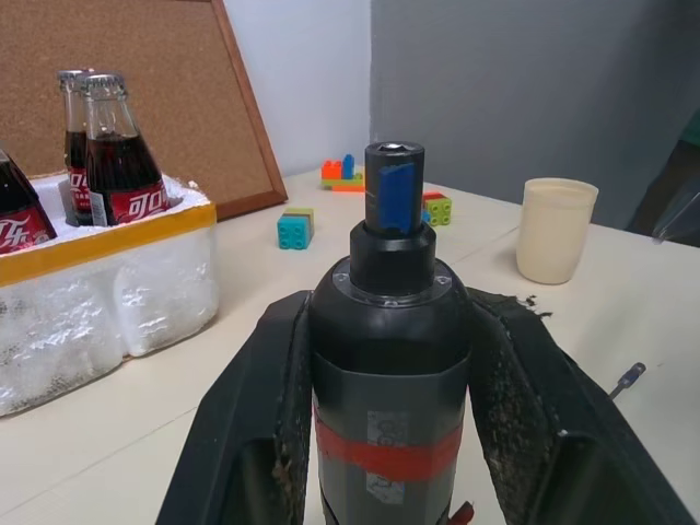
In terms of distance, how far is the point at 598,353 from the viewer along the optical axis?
0.36m

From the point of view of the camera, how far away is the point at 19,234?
0.29 m

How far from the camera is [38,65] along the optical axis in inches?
21.37

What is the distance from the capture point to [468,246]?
570 mm

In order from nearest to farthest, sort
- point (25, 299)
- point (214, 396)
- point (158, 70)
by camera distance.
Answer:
point (214, 396) < point (25, 299) < point (158, 70)

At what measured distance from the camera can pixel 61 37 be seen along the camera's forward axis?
0.55 meters

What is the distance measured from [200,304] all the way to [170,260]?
0.05m

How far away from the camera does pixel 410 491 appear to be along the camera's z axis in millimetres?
86

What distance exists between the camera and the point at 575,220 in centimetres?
43.1

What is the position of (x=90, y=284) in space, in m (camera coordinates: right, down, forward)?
(-0.180, 0.013, 0.302)

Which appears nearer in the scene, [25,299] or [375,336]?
[375,336]

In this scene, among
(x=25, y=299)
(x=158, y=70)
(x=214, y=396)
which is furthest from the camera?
(x=158, y=70)

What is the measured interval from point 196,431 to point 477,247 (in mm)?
545

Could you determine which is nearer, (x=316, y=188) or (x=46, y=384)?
(x=46, y=384)

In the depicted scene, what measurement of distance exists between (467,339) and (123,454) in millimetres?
284

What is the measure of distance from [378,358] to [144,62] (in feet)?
2.29

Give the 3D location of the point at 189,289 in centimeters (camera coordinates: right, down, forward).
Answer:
(-12.8, 1.8, 35.4)

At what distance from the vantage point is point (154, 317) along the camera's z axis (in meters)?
0.35

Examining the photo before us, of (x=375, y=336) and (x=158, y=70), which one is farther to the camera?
(x=158, y=70)

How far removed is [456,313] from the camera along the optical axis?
0.08 m

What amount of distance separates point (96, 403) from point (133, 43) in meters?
0.52

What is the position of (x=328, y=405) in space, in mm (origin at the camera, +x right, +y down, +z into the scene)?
(-4, 27, 86)
